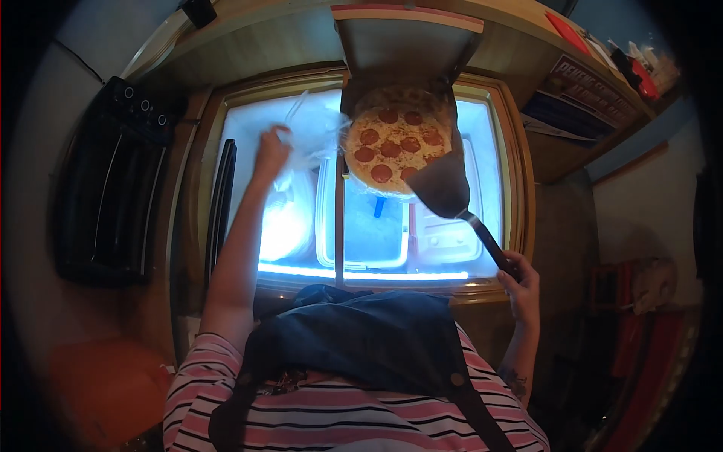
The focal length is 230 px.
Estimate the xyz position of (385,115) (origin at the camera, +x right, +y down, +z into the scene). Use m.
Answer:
(0.060, -0.250, 0.479)

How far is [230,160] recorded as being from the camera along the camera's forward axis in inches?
19.57

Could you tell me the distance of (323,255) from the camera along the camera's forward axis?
2.447 feet

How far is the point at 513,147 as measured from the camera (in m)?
0.483

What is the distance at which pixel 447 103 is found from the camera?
1.636ft

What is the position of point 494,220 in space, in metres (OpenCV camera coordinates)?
(0.380, -0.018, 0.572)

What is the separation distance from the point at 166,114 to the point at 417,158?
30.66 inches

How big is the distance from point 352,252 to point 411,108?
2.047 ft

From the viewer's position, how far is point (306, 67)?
1.830 feet

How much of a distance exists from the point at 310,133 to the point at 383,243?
24.60 inches

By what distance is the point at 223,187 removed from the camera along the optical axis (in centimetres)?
48.9

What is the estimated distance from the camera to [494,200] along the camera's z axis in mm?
572

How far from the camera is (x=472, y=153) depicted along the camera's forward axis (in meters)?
0.704

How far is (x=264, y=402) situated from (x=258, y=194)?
0.283 metres

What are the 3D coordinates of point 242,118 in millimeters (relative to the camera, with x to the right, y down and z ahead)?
(-387, -362, 646)

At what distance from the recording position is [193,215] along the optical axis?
0.536 metres

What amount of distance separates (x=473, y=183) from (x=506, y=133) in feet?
0.734

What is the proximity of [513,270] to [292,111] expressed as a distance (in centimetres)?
49.3
